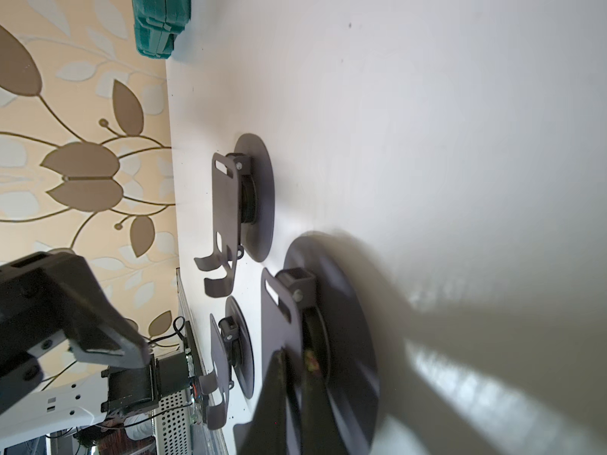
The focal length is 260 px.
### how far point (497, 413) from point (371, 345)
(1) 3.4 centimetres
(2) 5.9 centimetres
1

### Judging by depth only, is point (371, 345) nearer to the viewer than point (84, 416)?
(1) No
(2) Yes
2

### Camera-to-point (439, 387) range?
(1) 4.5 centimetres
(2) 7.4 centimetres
2

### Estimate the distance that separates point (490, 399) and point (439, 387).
1.3 centimetres.

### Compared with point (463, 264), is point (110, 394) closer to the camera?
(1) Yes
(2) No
2

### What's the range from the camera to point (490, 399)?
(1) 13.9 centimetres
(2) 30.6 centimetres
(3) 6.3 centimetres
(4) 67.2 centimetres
3

